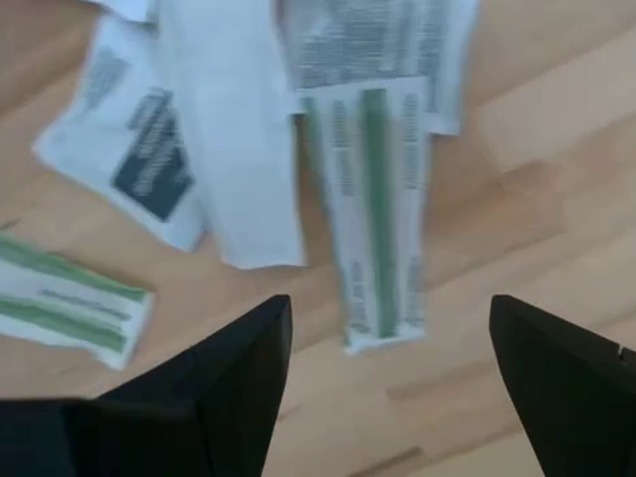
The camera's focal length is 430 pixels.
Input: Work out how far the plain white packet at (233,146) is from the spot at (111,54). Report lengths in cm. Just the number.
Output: 4
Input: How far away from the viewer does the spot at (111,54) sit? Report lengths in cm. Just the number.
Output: 12
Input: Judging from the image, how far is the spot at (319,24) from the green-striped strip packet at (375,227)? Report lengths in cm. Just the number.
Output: 6
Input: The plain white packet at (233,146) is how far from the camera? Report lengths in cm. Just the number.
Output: 13
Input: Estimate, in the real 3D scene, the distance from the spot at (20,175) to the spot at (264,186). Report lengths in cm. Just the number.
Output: 8
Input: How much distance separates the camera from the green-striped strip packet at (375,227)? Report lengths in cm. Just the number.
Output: 13
